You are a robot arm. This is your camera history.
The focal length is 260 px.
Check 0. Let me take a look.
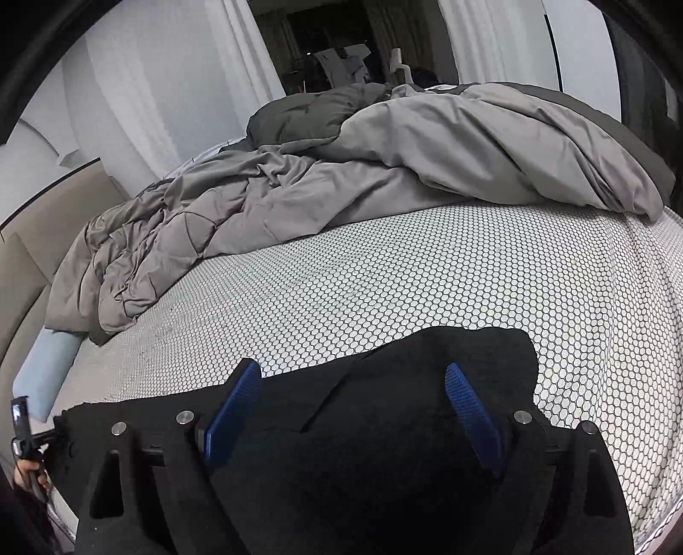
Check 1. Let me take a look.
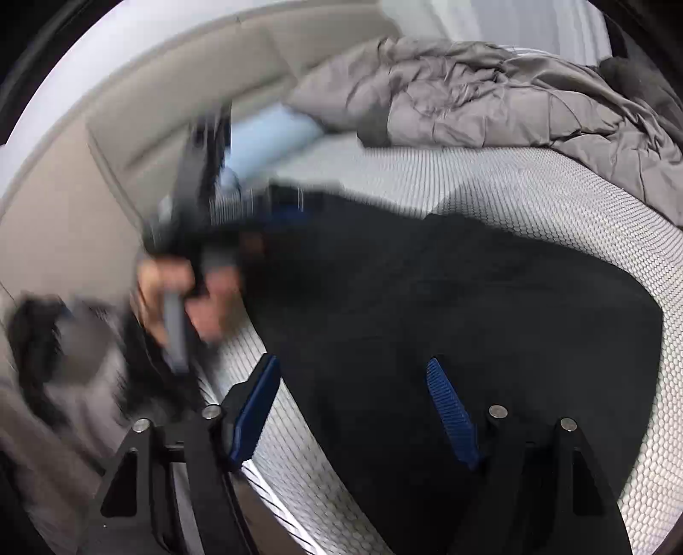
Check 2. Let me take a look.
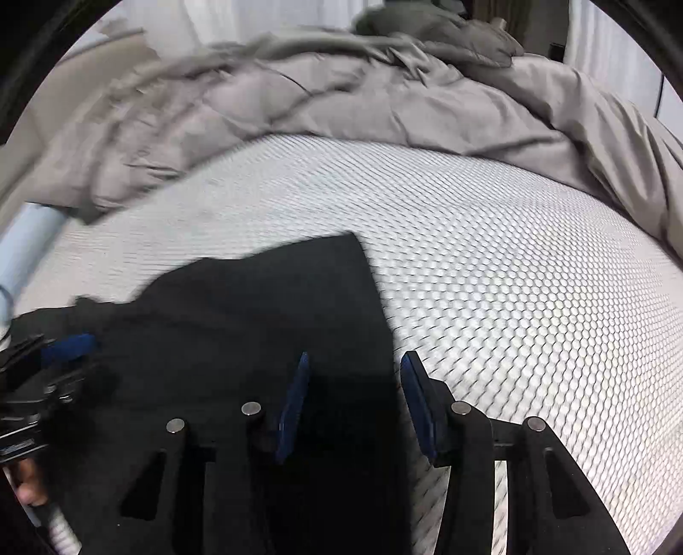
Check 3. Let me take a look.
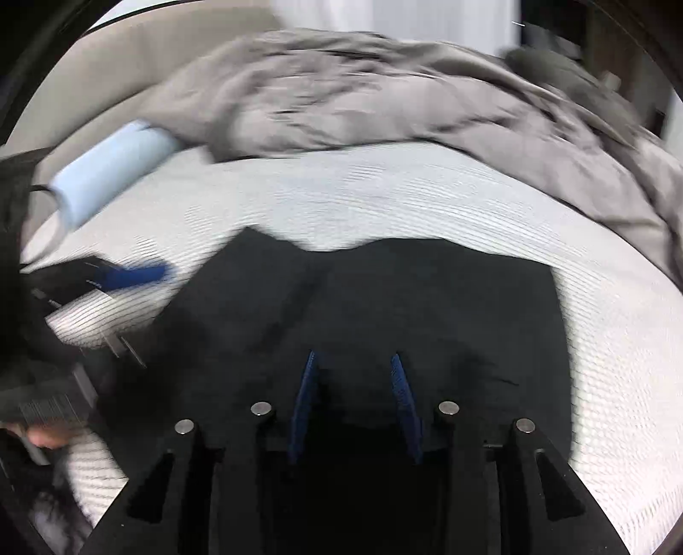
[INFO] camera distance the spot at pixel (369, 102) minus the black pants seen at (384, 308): 23.2 centimeters
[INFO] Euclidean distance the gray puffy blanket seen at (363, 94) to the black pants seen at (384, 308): 45.6 centimeters
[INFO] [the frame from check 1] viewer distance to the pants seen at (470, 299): 19.2 centimeters
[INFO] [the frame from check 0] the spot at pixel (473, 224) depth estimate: 35.8 centimeters
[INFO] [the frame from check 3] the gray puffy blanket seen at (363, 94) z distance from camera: 38.9 centimeters
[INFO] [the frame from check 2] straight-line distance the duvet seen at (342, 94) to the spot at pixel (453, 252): 35.4 centimeters
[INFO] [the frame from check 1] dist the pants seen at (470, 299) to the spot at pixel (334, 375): 12.0 centimeters
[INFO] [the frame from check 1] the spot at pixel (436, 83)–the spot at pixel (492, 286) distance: 58.7 centimeters
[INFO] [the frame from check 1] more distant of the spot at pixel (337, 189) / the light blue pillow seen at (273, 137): the light blue pillow seen at (273, 137)
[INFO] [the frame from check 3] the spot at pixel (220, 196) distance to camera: 32.1 centimeters
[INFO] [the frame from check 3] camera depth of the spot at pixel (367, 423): 10.4 centimeters
